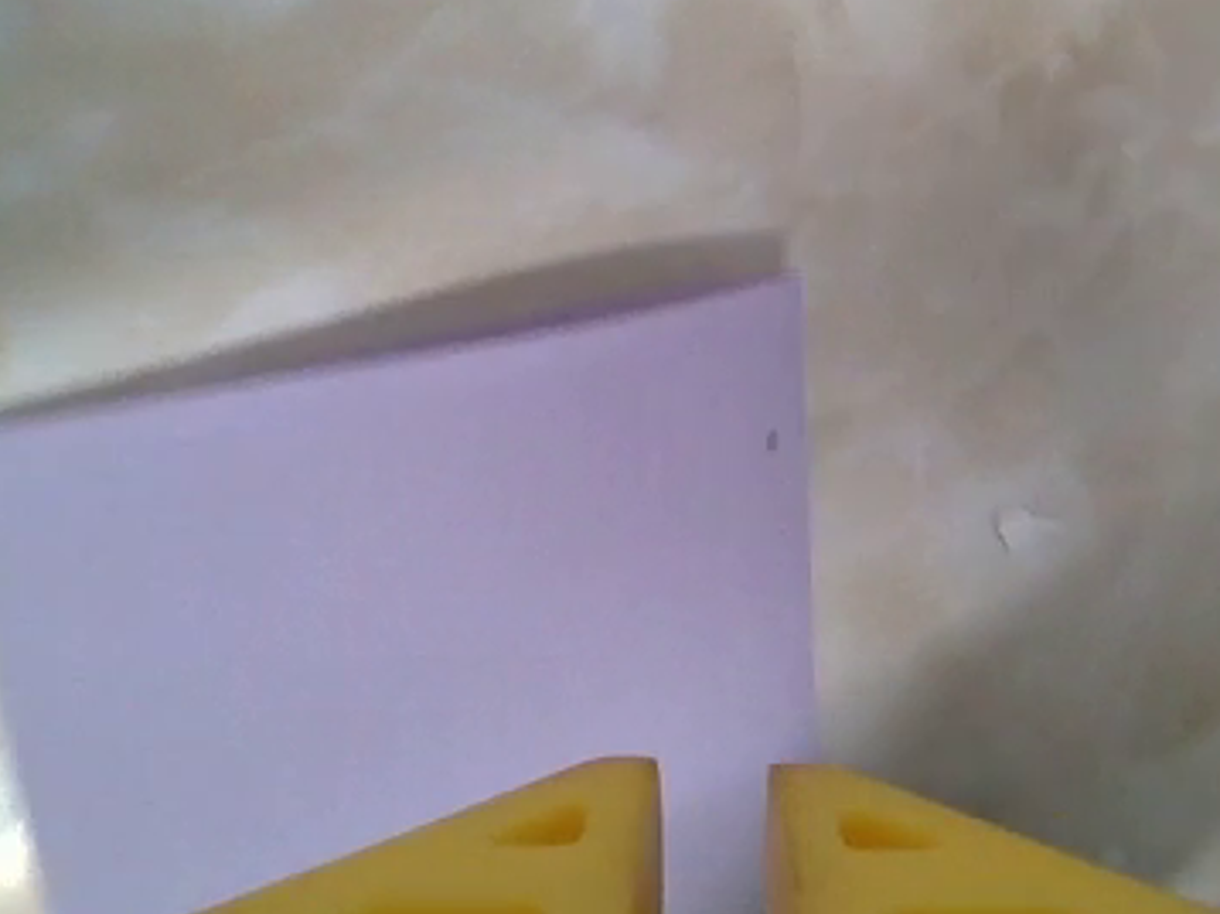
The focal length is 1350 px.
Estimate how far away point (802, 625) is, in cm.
18.9
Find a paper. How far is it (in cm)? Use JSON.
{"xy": [311, 608], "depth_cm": 15.1}
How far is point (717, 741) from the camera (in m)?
0.185
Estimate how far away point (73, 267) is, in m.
0.131
